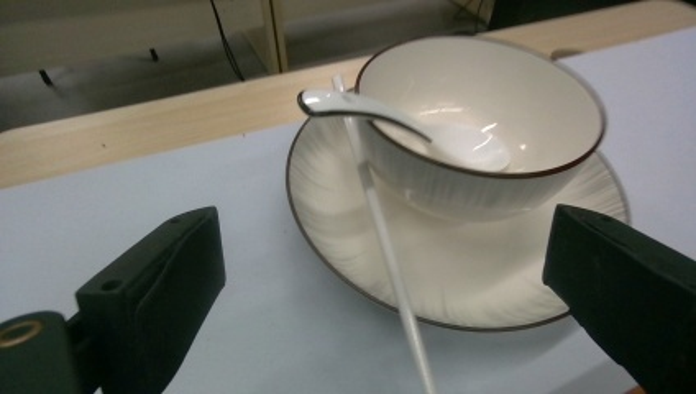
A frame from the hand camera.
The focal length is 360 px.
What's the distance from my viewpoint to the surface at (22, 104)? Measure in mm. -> 1378 mm
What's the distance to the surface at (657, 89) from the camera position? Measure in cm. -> 30.4 cm
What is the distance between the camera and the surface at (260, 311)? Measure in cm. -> 17.6 cm
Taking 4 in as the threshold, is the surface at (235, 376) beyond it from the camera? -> yes
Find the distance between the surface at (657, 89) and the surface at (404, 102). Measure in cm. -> 25.4 cm
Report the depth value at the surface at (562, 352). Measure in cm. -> 16.6 cm
